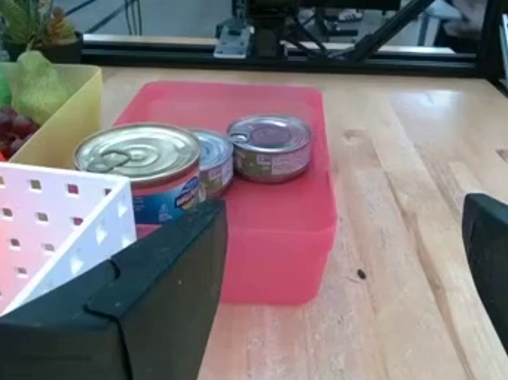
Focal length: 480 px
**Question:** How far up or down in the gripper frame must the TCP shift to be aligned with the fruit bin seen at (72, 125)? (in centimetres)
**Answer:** For the arm to point straight at the fruit bin seen at (72, 125), its up/down shift in the gripper frame is 10.0 centimetres down.

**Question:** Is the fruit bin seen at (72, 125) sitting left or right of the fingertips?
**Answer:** Left for the fruit bin seen at (72, 125).

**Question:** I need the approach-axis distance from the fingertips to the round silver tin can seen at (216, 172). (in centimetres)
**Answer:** Around 28.6 centimetres to go.

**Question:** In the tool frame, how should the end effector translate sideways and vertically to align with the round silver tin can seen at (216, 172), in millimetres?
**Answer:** The gripper should go 83 millimetres to the left and 125 millimetres down.

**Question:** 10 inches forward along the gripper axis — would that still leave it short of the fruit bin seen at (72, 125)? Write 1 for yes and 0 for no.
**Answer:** 1

